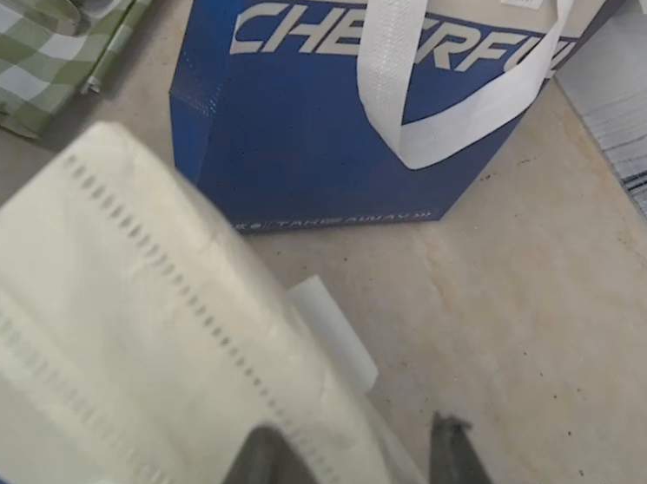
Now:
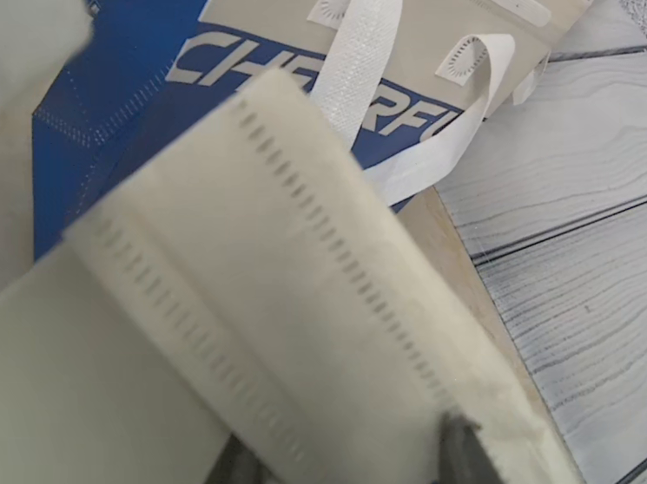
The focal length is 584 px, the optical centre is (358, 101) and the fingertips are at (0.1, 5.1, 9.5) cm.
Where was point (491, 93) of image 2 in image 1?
[563, 14]
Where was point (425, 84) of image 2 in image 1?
[493, 14]
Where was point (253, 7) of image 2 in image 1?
out of view
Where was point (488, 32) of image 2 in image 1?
out of view
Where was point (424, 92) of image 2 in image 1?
[494, 22]
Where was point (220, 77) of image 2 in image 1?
[280, 43]
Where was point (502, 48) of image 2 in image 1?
out of view
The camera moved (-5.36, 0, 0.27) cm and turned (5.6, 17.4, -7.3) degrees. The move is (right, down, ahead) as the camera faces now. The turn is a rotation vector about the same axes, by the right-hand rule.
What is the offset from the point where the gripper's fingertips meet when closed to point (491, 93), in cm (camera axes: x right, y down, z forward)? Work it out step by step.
Same point in image 1: (563, 14)
Lens distortion: small
Without the rotation = (563, 14) rotated by (-5.6, -17.4, 7.3) degrees = (382, 89)
Shift in x = 382 - 491 = -109 px
Pixels from centre = 382 - 358 = 24 px
Depth = (focal length * move right - pixels from centre * move ahead) / shift = (584 * (-5.36) - 24 * 0.27) / (-109) = (-3130.24 - 6.48) / (-109) = -3136.72 / (-109) = 28.8 cm
Right of the camera = (x - centre x) * depth / focal length = (491 - 358) * 28.8 / 584 = 6.6 cm
Down from the camera = (y - centre y) * depth / focal length = (93 - 101) * 28.8 / 584 = -0.4 cm
From the fingertips = (right, down, depth) - fingertips = (6.6, -0.4, 28.8) - (0.1, 5.1, 9.5) = (6.5, -5.5, 19.3) cm
Between the fingers? no
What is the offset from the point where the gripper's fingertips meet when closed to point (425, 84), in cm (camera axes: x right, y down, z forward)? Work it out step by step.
Same point in image 1: (493, 14)
Lens distortion: small
Without the rotation = (493, 14) rotated by (-5.6, -17.4, 7.3) degrees = (319, 79)
Shift in x = 319 - 425 = -106 px
Pixels from centre = 319 - 358 = -39 px
Depth = (focal length * move right - pixels from centre * move ahead) / shift = (584 * (-5.36) - (-39) * 0.27) / (-106) = (-3130.24 - (-10.53)) / (-106) = -3119.71 / (-106) = 29.4 cm
Right of the camera = (x - centre x) * depth / focal length = (425 - 358) * 29.4 / 584 = 3.4 cm
Down from the camera = (y - centre y) * depth / focal length = (84 - 101) * 29.4 / 584 = -0.9 cm
From the fingertips = (right, down, depth) - fingertips = (3.4, -0.9, 29.4) - (0.1, 5.1, 9.5) = (3.3, -6.0, 19.9) cm
Between the fingers? no
